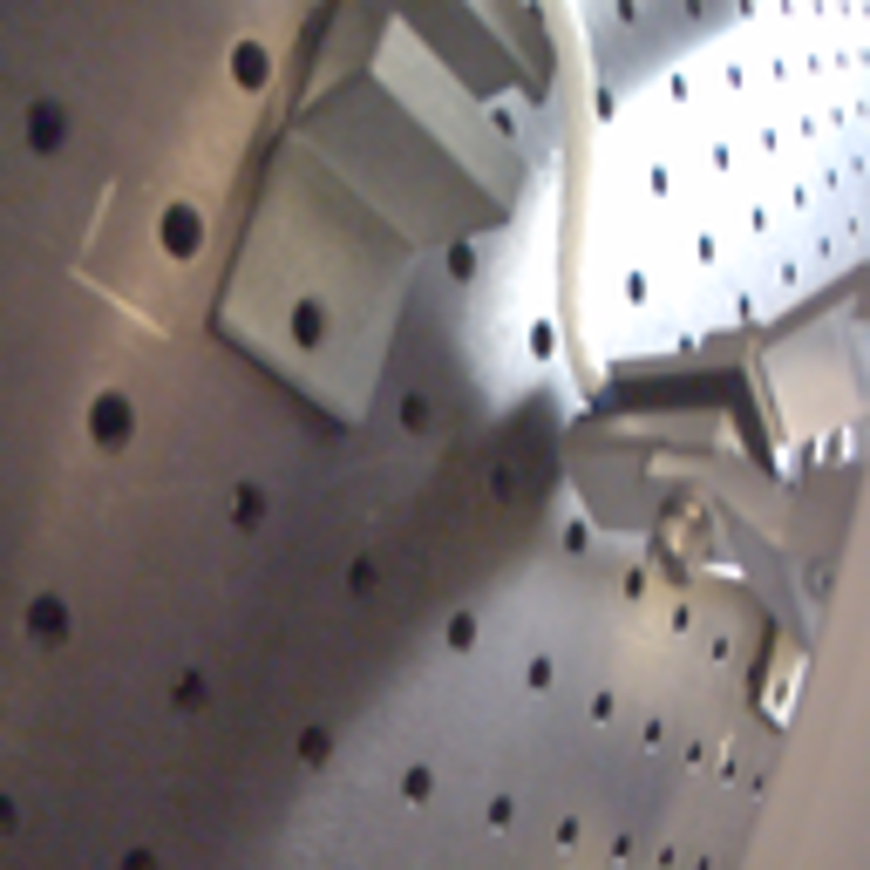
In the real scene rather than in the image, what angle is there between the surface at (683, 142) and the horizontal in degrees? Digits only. 0
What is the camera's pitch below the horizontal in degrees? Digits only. 54
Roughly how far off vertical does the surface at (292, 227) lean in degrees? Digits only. 88
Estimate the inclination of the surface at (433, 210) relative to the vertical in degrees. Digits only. 1
